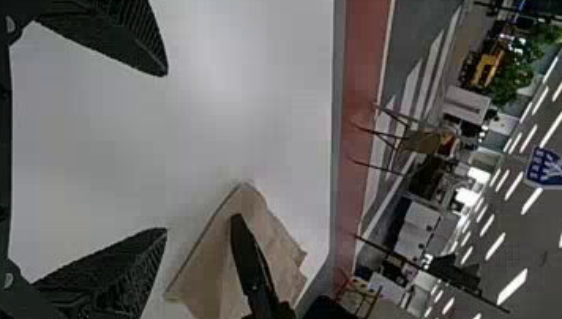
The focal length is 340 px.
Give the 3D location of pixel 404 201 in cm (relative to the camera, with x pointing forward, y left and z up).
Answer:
(904.0, -333.0, -112.1)

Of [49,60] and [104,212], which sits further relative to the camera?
[104,212]

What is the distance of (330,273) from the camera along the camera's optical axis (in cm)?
535.5

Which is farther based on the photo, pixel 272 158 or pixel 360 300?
pixel 360 300

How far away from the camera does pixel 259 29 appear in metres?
0.37

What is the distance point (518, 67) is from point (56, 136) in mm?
11396

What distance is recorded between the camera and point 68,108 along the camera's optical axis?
0.24 m

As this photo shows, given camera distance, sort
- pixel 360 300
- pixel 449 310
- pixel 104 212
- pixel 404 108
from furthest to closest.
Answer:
1. pixel 449 310
2. pixel 360 300
3. pixel 404 108
4. pixel 104 212

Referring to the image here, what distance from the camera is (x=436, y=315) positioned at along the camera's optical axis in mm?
8021

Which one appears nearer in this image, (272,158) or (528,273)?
(272,158)

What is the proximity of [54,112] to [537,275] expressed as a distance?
6736mm

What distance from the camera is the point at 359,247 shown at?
652.4 centimetres

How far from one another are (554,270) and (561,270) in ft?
0.51

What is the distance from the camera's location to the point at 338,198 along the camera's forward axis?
13.361 feet

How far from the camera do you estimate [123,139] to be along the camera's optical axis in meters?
0.29

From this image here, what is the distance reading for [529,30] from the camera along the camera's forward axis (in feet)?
28.43

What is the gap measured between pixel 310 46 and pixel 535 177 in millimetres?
3142

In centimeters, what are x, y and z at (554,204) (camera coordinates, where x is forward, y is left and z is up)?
(555.1, -466.2, -76.9)

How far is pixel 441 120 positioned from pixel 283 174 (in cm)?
820.3

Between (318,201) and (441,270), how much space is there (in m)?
5.09

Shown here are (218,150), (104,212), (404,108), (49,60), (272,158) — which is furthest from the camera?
(404,108)

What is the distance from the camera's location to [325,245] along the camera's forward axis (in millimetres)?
955

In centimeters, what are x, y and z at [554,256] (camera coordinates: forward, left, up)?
(488.2, -408.8, -145.3)
